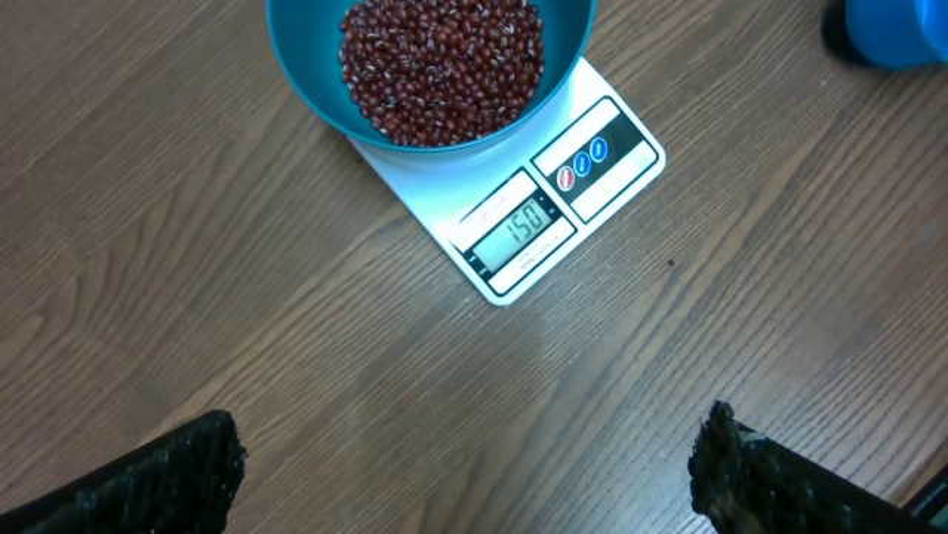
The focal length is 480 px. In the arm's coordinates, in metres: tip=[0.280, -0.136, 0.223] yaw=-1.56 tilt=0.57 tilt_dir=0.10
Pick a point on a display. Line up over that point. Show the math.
Display: at (528, 221)
Where the gripper would land: (492, 356)
Gap right in the picture ≈ 0.023 m
Gap up in the picture ≈ 0.089 m
Picture right, in the arm's axes = (cos(yaw), sin(yaw)) = (cos(-1.56), sin(-1.56)) = (0.011, -1.000)
Picture up, in the arm's axes = (-sin(yaw), cos(yaw)) = (1.000, 0.011)
Move = gap right · picture right + gap up · picture up = 0.023 · (0.011, -1.000) + 0.089 · (1.000, 0.011) = (0.089, -0.022) m
Target = tip + move = (0.280, -0.136) + (0.089, -0.022) = (0.369, -0.158) m
Length of the move = √(0.089² + (-0.022)²) = 0.092 m
Already lined up (within 0.02 m)? 0.092 ≥ 0.02, so no
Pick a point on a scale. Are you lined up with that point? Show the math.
Scale: at (508, 199)
Where the gripper would land: (492, 356)
Gap right in the picture ≈ 0.011 m
Gap up in the picture ≈ 0.103 m
Picture right, in the arm's axes = (cos(yaw), sin(yaw)) = (cos(-1.56), sin(-1.56)) = (0.011, -1.000)
Picture up, in the arm's axes = (-sin(yaw), cos(yaw)) = (1.000, 0.011)
Move = gap right · picture right + gap up · picture up = 0.011 · (0.011, -1.000) + 0.103 · (1.000, 0.011) = (0.103, -0.010) m
Target = tip + move = (0.280, -0.136) + (0.103, -0.010) = (0.383, -0.146) m
Length of the move = √(0.103² + (-0.010)²) = 0.103 m
Lined up (within 0.02 m)? 0.103 ≥ 0.02, so no
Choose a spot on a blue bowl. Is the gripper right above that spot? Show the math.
Blue bowl: at (304, 21)
Where the gripper would land: (492, 356)
Gap right in the picture ≈ -0.105 m
Gap up in the picture ≈ 0.190 m
Picture right, in the arm's axes = (cos(yaw), sin(yaw)) = (cos(-1.56), sin(-1.56)) = (0.011, -1.000)
Picture up, in the arm's axes = (-sin(yaw), cos(yaw)) = (1.000, 0.011)
Move = gap right · picture right + gap up · picture up = -0.105 · (0.011, -1.000) + 0.190 · (1.000, 0.011) = (0.189, 0.107) m
Target = tip + move = (0.280, -0.136) + (0.189, 0.107) = (0.469, -0.029) m
Length of the move = √(0.189² + 0.107²) = 0.217 m
Lined up (within 0.02 m)? 0.217 ≥ 0.02, so no
